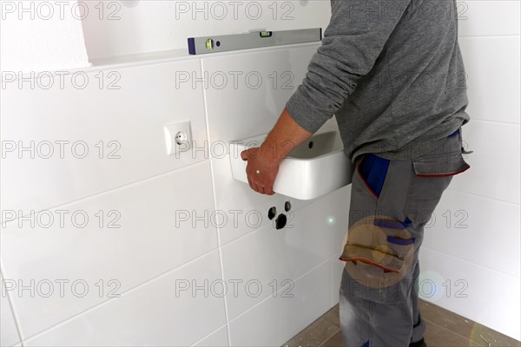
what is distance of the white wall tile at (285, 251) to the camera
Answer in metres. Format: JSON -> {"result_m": 1.955}
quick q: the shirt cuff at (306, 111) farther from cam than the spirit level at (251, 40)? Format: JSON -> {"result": false}
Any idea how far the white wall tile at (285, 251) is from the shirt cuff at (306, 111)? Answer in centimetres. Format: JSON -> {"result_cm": 59.5}
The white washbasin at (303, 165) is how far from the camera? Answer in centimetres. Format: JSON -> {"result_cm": 157.6}
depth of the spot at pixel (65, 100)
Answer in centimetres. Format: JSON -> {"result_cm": 140.8}
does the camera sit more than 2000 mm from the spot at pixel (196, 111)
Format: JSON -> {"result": false}
